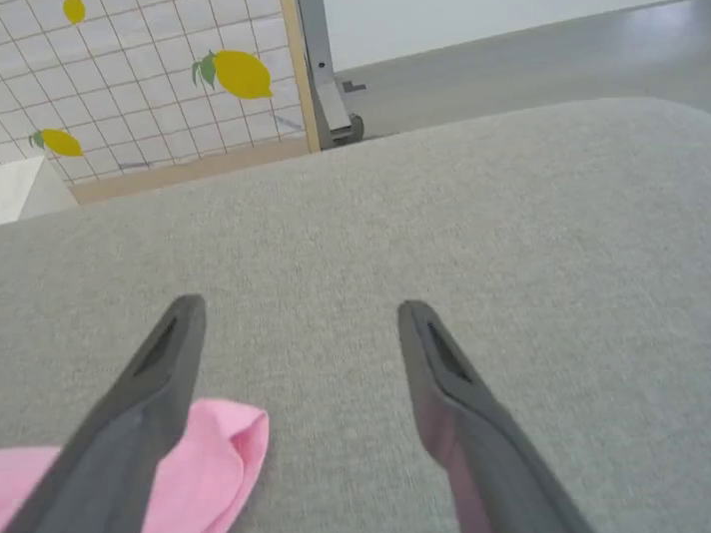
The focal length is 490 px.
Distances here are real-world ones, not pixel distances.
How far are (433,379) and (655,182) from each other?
0.28 metres

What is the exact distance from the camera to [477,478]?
2.79 inches

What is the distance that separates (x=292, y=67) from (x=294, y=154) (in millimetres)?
161

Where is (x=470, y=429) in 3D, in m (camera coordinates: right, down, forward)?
(0.017, 0.024, 0.077)

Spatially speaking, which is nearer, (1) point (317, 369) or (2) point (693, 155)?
(1) point (317, 369)

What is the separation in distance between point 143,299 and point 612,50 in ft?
3.54

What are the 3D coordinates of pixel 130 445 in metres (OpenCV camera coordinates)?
(-0.033, 0.026, 0.068)

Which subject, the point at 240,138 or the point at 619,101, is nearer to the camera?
the point at 619,101

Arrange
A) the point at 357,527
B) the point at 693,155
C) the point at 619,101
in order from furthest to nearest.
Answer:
the point at 619,101
the point at 693,155
the point at 357,527

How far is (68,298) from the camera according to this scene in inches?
10.66

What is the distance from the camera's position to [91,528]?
5.7 cm

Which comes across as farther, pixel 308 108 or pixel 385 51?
pixel 385 51

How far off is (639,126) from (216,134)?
64.7cm

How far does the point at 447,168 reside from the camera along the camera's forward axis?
328mm

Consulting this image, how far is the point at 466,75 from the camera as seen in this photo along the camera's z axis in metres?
1.03

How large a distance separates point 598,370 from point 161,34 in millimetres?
711

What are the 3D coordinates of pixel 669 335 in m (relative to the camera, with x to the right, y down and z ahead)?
(0.137, 0.031, 0.237)

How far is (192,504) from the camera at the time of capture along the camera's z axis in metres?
0.17

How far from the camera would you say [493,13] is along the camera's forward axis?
37.50 inches

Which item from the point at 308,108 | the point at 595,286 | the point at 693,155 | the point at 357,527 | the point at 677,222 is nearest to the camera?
the point at 357,527

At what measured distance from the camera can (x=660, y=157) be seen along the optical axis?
12.73 inches

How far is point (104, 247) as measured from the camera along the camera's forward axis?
0.996ft

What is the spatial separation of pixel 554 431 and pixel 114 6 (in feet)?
2.42
